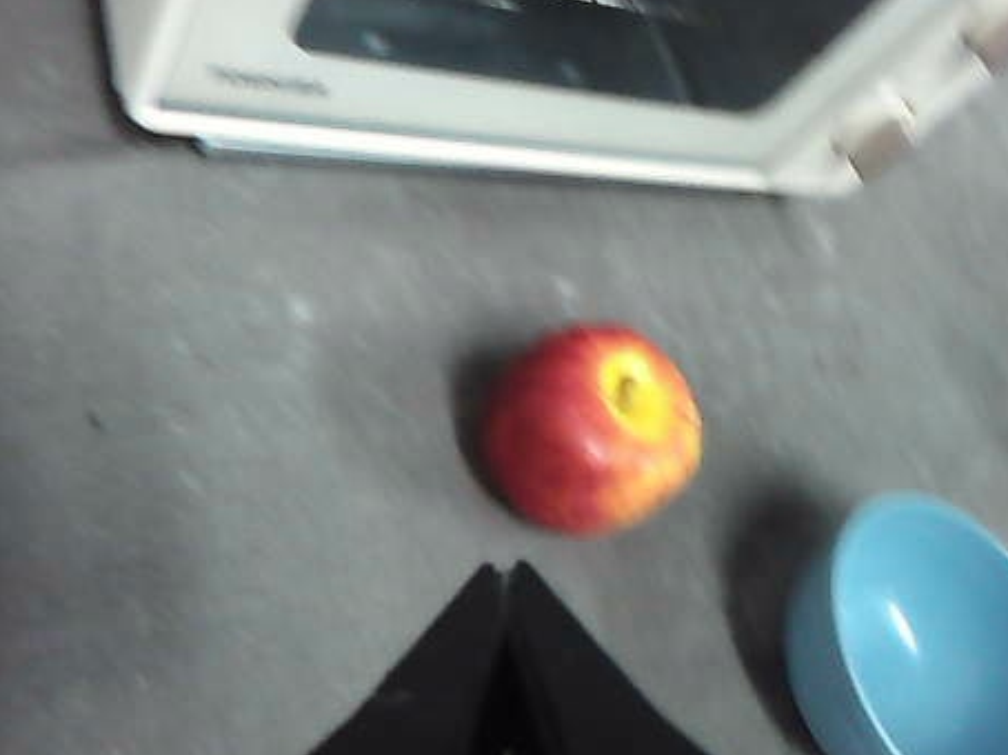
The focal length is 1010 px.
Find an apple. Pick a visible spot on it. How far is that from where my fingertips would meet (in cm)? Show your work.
Where the fingertips would meet: at (515, 590), depth ≈ 12.3 cm
Apple: at (591, 429), depth ≈ 33.7 cm
Ahead = object depth - fingertip depth = 33.7 - 12.3 = 21.4 cm
Right of the fingertips ≈ 2.7 cm
Down from the fingertips ≈ -0.2 cm
Straight-line distance = √(ahead² + right² + down²) = √(21.4² + 2.7² + (-0.2)²) = 21.6 cm
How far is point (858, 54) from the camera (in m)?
0.429
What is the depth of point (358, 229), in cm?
40.5
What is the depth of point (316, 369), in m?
0.363
